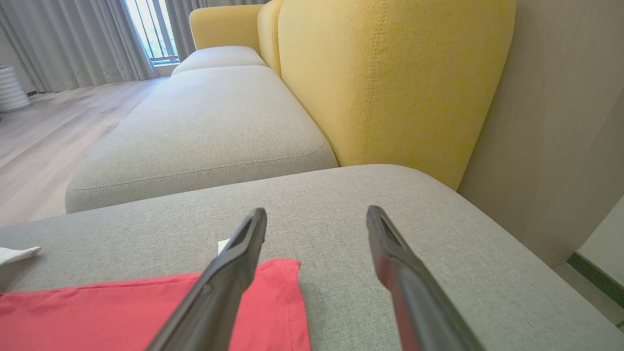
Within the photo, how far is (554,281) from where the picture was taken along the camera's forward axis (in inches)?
8.70

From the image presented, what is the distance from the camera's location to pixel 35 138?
1594 mm

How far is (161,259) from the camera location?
232mm

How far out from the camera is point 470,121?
51.7 cm

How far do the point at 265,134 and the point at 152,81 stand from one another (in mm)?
3066

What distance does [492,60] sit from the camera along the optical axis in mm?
454

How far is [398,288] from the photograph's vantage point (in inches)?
2.88

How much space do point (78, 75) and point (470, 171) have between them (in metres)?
3.965

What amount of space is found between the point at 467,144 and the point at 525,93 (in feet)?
0.440

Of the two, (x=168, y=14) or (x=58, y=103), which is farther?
(x=168, y=14)

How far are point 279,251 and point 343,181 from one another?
0.164m

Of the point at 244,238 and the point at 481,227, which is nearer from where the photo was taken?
the point at 244,238

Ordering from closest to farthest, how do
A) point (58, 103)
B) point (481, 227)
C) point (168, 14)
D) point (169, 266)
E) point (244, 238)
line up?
point (244, 238) → point (169, 266) → point (481, 227) → point (58, 103) → point (168, 14)

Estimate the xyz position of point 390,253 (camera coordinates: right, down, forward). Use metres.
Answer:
(0.026, 0.026, 0.081)

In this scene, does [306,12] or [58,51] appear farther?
[58,51]

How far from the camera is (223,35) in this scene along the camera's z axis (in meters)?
2.302

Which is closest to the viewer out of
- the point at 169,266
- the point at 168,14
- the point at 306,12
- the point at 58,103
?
the point at 169,266

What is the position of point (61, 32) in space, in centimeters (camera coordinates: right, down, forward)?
(-269.5, -154.4, 262.5)

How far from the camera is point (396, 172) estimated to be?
0.401 m

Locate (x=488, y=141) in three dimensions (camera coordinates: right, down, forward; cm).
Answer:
(38.8, -7.6, 54.1)

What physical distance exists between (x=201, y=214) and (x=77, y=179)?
35.2 cm

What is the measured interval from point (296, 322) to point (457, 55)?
48.6cm

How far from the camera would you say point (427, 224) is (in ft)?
0.913
